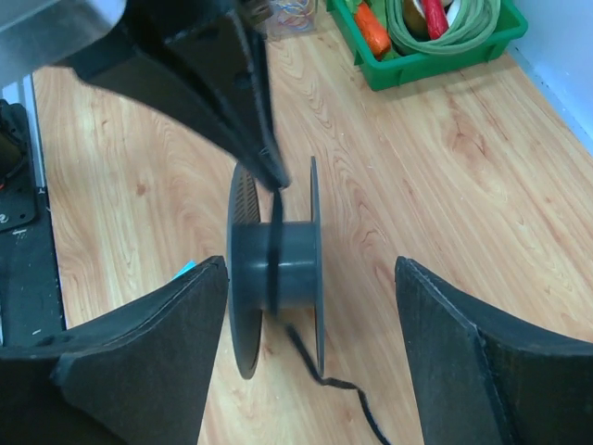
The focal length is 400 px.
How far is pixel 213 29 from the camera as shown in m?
0.12

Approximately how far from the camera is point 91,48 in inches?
4.58

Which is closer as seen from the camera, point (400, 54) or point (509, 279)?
point (509, 279)

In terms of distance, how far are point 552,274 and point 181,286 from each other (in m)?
0.49

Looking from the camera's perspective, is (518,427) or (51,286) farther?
(51,286)

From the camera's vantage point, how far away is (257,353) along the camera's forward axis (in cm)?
38.7

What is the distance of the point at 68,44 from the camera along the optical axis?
0.07 meters

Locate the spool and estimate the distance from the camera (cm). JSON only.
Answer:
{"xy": [285, 260], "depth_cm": 33.2}

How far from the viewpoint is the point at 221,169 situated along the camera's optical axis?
53.6 cm

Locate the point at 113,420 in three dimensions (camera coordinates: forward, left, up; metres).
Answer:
(0.069, 0.031, -0.034)

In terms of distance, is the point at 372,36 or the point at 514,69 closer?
the point at 372,36

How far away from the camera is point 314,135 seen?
554 millimetres

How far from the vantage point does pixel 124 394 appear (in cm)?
7.2

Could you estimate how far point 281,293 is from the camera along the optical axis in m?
0.34

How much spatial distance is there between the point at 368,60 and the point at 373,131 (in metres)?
0.09

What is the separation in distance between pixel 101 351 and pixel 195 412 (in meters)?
0.06

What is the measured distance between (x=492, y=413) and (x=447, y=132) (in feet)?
1.77

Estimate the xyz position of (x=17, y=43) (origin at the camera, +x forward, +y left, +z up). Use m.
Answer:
(0.070, 0.048, 0.031)
